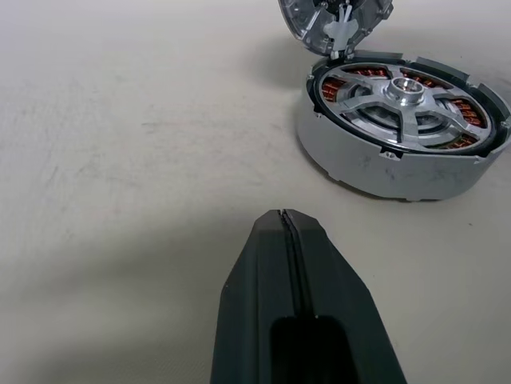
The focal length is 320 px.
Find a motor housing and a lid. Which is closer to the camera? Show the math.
Motor housing: at (375, 171), depth: about 12.8 cm
Lid: at (335, 19), depth: about 16.4 cm
Depths: 12.8 < 16.4
Closer to the camera: motor housing
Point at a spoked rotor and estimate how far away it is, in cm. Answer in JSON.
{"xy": [403, 90], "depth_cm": 14.4}
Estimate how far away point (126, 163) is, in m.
0.147
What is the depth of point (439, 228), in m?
0.129
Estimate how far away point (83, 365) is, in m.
0.090
